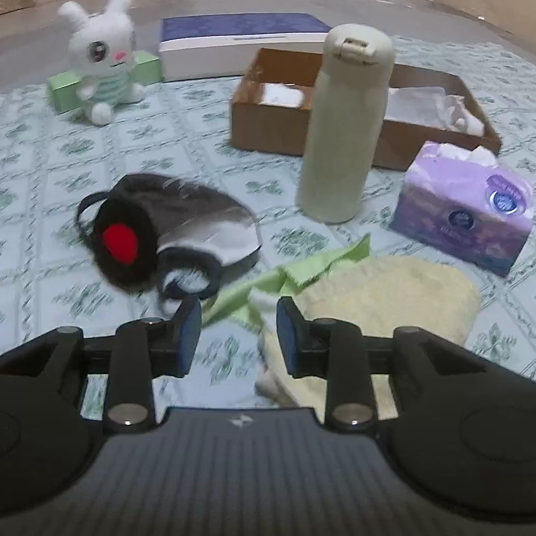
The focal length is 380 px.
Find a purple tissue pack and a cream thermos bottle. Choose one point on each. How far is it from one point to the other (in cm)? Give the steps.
Purple tissue pack: at (472, 211), depth ≈ 29.5 cm
Cream thermos bottle: at (349, 102), depth ≈ 29.7 cm
Gap in the image plane ≈ 14.6 cm
Depth gap = 29.7 − 29.5 = 0.2 cm
Straight-line distance = √(gap in the image plane² + depth gap²) = √(14.6² + 0.2²) = 14.6 cm
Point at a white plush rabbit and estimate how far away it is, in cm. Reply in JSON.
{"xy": [101, 46], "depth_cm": 45.8}
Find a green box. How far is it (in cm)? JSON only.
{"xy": [64, 98], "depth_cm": 54.5}
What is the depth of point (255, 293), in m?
0.268
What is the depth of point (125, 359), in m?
0.081
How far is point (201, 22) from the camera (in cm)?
74.4
